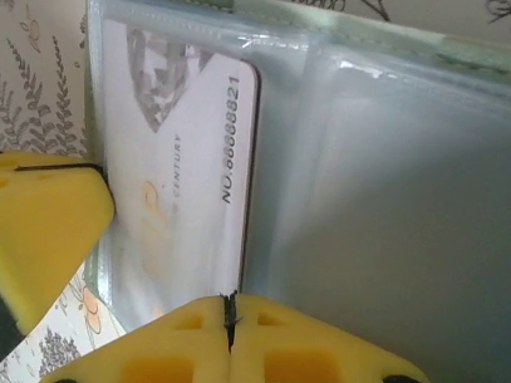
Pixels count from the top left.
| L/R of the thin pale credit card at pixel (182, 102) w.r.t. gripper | left |
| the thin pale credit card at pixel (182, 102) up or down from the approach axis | up |
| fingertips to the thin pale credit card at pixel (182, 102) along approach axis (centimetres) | 3.5 |
